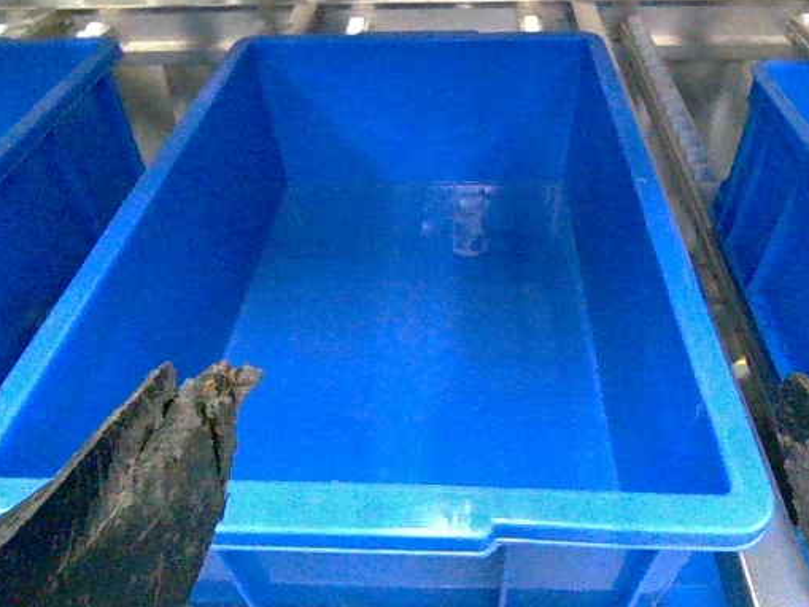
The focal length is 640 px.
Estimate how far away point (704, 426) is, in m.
0.294
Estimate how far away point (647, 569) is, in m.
0.285
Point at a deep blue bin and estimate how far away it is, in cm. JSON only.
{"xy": [418, 226], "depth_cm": 67.2}
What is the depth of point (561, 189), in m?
0.711
